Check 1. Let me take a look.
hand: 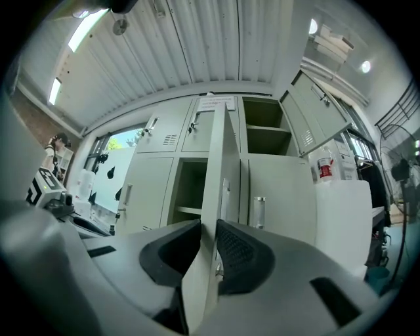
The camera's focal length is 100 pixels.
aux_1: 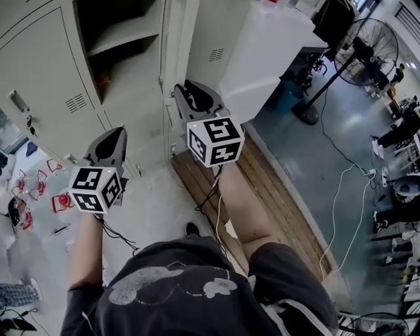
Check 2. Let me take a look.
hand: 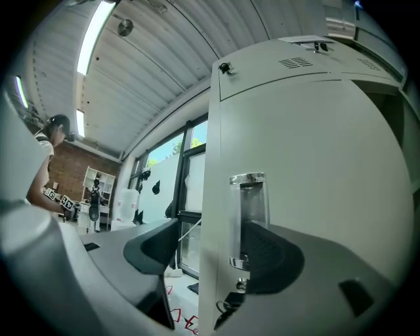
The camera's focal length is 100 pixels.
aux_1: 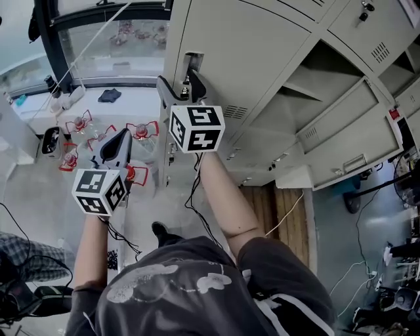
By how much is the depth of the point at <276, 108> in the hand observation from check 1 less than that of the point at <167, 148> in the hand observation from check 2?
140.6 centimetres

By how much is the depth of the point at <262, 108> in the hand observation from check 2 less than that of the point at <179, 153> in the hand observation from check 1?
30.8 centimetres

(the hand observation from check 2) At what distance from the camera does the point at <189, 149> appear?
~145.4 centimetres

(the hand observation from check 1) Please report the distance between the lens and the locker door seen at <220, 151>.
~12.5 centimetres

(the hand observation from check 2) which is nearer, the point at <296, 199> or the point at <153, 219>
The point at <296, 199>

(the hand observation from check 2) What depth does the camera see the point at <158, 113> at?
~176.5 centimetres

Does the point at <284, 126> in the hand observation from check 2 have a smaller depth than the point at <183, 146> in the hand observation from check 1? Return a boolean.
True

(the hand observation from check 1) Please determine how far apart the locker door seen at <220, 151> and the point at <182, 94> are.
~174.9 centimetres

